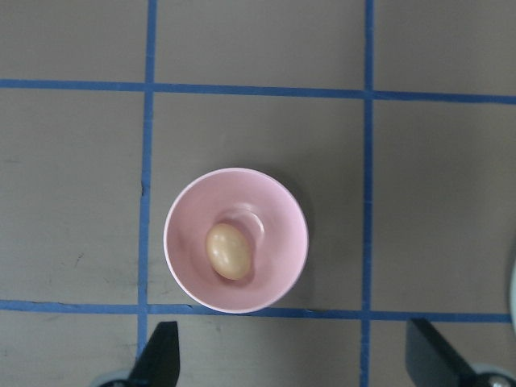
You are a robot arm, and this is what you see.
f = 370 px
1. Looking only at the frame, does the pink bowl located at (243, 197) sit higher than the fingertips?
Yes.
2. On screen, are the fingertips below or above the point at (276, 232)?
The fingertips appear below the point at (276, 232) in the photo.
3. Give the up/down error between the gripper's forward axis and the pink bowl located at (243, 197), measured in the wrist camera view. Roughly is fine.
The up/down offset of the pink bowl located at (243, 197) from the tool axis, in the gripper frame, is 3 centimeters up.
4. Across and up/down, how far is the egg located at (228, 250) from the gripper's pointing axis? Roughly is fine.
To center the egg located at (228, 250) on the tool axis, the gripper moves 4 centimeters to the left and 2 centimeters down.
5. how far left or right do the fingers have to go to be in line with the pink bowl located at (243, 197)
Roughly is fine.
Measured sideways from the fingers, the position of the pink bowl located at (243, 197) is 3 centimeters to the left.
